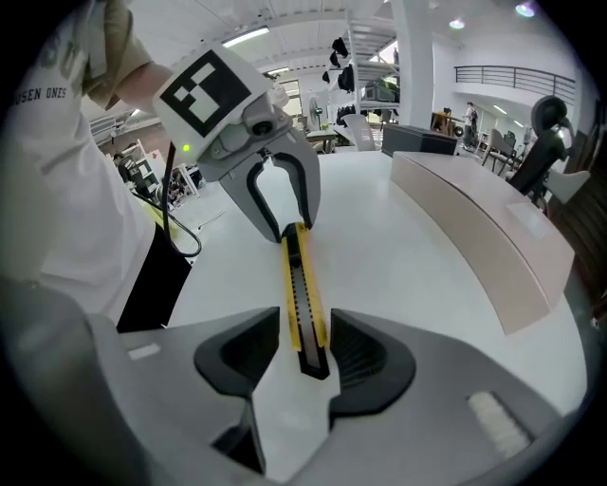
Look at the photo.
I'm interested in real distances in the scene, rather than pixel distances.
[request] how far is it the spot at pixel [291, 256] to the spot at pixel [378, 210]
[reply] 14.8 centimetres.
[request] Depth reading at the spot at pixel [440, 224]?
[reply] 15.2 centimetres.
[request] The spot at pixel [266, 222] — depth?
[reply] 16.0 centimetres.
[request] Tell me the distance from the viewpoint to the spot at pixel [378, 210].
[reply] 20.1 centimetres.
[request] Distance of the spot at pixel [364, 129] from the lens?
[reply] 107.7 centimetres.
